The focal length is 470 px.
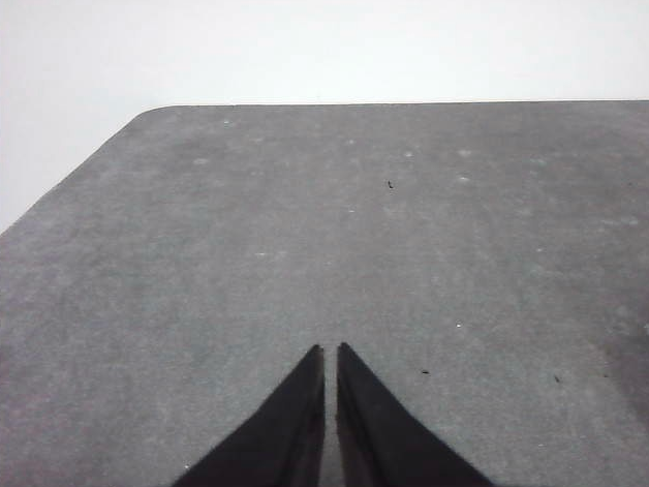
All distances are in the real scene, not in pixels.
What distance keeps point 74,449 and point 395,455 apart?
22.3 cm

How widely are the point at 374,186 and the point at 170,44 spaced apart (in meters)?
0.397

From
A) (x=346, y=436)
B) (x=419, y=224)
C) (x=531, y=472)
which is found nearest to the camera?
(x=346, y=436)

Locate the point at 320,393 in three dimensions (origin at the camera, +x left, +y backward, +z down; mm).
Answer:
(1, -103, 33)

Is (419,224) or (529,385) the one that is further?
(419,224)

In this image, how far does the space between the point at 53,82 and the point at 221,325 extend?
579 millimetres

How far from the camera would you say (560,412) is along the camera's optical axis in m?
0.246

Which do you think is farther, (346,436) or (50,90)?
(50,90)

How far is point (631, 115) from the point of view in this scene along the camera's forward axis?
648 millimetres

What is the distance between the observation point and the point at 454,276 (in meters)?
0.348

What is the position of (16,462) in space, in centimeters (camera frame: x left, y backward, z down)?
(15.0, -23.0, 10.7)

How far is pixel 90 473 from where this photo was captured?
0.737 ft

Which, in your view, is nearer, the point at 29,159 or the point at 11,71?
the point at 11,71

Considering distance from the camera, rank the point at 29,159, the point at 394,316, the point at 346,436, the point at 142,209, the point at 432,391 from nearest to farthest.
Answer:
the point at 346,436 → the point at 432,391 → the point at 394,316 → the point at 142,209 → the point at 29,159

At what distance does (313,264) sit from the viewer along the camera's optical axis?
1.197ft

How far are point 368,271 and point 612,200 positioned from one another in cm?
26.1

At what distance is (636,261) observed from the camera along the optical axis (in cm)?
35.9

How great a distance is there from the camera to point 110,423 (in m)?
0.248

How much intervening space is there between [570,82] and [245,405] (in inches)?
27.23

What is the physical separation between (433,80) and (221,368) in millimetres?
572

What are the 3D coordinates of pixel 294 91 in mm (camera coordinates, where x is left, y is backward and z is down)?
(45, -704, -227)

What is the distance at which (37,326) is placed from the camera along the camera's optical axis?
31.4 cm

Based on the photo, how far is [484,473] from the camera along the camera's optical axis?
0.219m
